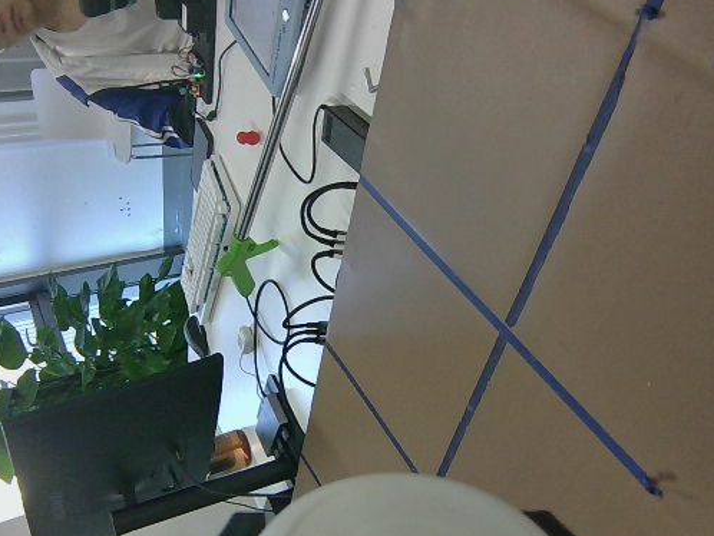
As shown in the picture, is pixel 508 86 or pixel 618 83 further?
pixel 508 86

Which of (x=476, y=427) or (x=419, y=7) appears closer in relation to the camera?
(x=419, y=7)

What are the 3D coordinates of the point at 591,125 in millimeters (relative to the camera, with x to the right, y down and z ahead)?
(151, -92, 439)

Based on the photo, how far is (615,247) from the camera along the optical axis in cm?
43.9

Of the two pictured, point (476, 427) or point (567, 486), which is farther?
point (476, 427)

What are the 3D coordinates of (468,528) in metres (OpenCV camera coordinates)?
(0.021, 0.049, 0.124)

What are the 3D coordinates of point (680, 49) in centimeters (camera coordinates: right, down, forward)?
(17.9, -12.1, 37.8)

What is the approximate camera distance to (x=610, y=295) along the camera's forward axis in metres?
0.45

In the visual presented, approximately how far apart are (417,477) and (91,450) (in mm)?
974

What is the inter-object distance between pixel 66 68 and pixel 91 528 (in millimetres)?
990

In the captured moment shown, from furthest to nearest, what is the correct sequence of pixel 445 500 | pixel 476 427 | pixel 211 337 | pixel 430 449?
1. pixel 211 337
2. pixel 430 449
3. pixel 476 427
4. pixel 445 500

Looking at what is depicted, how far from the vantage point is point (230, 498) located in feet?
3.70

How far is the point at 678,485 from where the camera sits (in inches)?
16.91

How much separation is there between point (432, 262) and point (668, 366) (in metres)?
0.24

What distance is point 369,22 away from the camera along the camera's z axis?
749mm

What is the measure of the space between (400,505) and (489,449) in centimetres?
49.0

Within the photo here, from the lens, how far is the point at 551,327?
19.73 inches

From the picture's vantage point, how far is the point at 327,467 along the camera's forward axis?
91.6cm

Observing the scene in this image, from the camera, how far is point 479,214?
0.55 meters

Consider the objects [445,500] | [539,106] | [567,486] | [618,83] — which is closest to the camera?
[445,500]

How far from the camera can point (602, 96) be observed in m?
0.43

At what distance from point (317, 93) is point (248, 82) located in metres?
0.23
